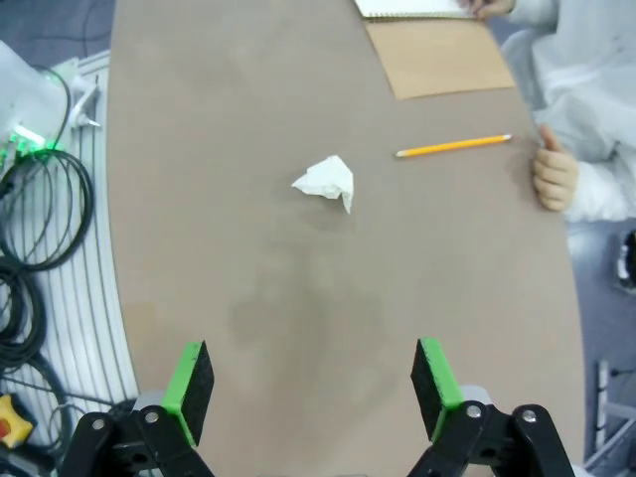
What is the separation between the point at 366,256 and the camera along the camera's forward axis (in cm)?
40.7

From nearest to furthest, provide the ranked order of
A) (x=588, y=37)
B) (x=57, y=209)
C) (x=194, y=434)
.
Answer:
(x=194, y=434)
(x=588, y=37)
(x=57, y=209)

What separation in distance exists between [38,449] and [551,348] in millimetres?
902

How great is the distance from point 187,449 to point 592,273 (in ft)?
6.29

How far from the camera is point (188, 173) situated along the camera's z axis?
40.4cm

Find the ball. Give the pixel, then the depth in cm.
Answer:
(325, 181), 37.2 cm

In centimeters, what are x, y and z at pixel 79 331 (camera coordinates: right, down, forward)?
(-40.2, 14.2, 50.3)

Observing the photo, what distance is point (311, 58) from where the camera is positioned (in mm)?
432

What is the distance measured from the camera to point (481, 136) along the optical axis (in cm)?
43.6

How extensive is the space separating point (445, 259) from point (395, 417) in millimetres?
198

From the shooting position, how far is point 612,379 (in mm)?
1354

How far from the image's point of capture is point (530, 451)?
0.07 metres

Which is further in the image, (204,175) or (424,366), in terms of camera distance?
(204,175)

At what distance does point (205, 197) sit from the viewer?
40.2 cm

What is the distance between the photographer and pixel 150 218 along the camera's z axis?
394mm

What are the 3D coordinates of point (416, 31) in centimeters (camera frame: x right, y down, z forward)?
(14.4, -31.5, 44.9)

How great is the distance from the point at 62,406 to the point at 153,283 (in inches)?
14.49

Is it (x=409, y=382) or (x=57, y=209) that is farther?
(x=57, y=209)
